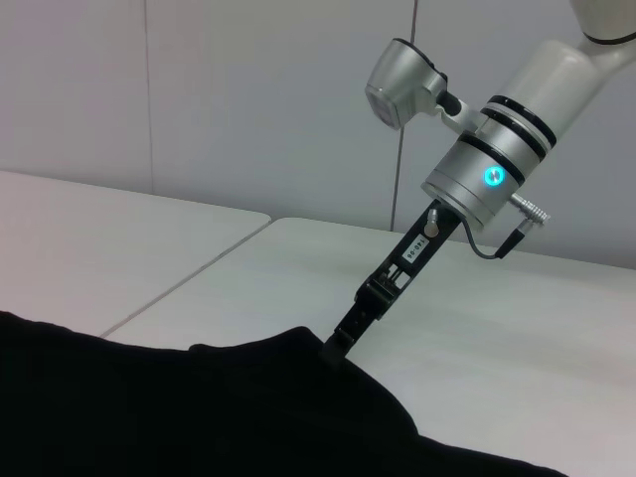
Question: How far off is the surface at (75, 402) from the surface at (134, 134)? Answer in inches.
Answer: 22.8 inches

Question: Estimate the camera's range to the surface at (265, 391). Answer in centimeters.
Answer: 42.8 centimeters

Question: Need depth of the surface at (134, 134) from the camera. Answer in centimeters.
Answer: 91.6 centimeters

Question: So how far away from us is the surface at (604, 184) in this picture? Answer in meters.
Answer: 0.767 meters

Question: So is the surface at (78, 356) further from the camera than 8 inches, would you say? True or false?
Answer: true

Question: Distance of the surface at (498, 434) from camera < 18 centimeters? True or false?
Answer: false

